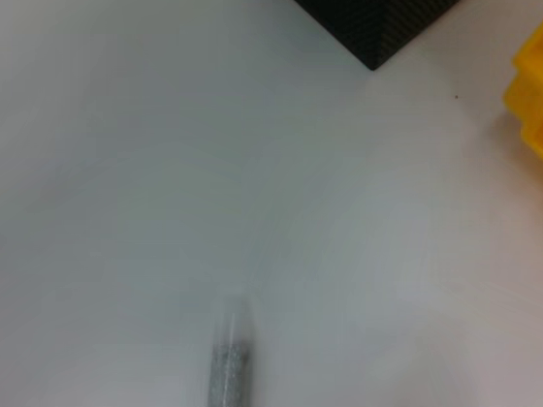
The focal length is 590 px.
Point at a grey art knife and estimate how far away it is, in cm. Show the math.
Location: (227, 380)
Edge pixels: (210, 366), (252, 369)
Size in the image = sqrt((252 - 210)**2 + (369 - 366)**2) = 42 px
True size ~ 1.6 cm
Depth = focal length * true size / size in the image = 590 * 1.6 / 42 = 22.5 cm
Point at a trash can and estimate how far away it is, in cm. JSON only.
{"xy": [537, 99], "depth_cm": 18.4}
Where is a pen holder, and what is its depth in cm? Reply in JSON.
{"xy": [377, 12], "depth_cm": 21.2}
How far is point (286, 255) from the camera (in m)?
0.231
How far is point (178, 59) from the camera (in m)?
0.261
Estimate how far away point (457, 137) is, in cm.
23.7
